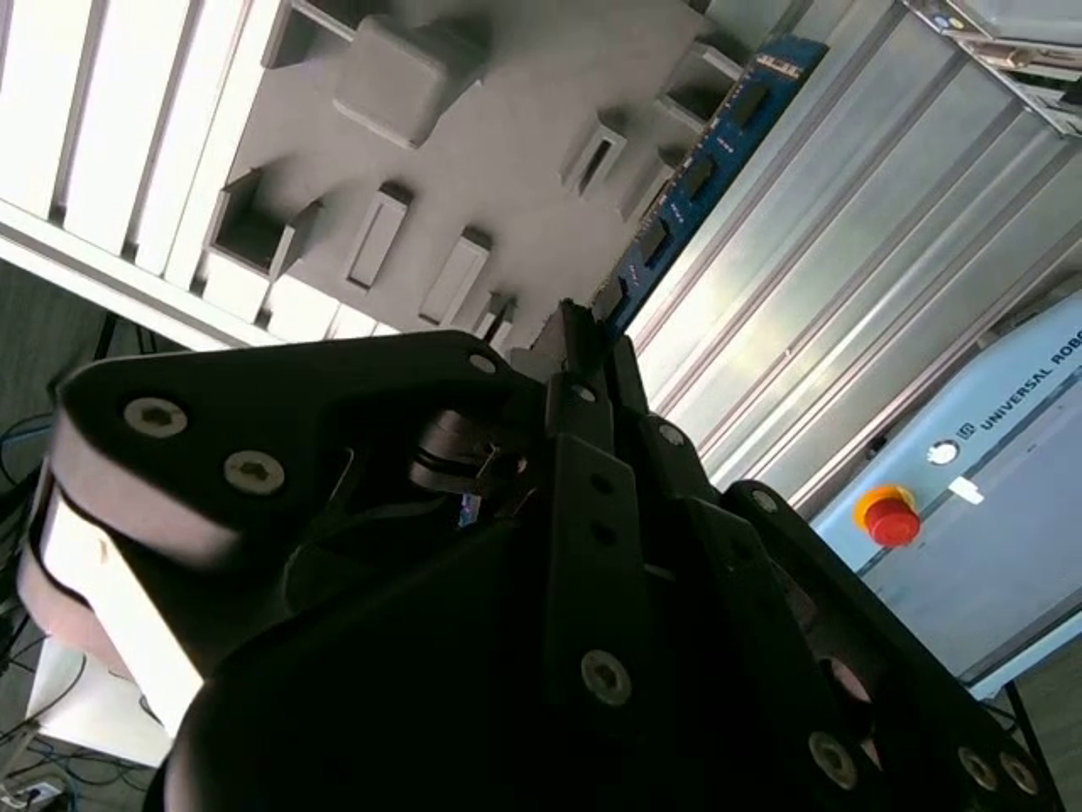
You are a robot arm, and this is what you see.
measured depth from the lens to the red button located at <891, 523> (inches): 15.4
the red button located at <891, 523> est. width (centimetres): 3.0
